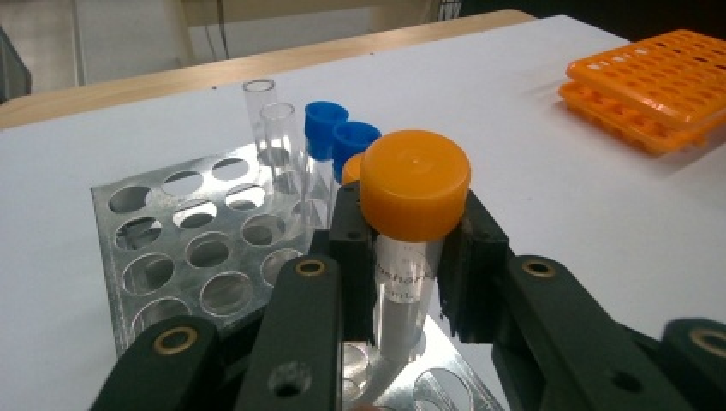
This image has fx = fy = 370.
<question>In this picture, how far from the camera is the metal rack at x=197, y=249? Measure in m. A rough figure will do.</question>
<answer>About 0.15m</answer>
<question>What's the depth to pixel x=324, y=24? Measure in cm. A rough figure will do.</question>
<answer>About 224cm</answer>
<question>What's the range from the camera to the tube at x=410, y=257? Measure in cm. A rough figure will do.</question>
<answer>About 9cm</answer>
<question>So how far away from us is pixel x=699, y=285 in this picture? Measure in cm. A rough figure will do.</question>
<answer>About 24cm</answer>
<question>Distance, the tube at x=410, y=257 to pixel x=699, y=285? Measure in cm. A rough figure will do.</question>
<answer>About 27cm</answer>
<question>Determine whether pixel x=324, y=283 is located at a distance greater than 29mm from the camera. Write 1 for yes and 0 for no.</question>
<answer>1</answer>
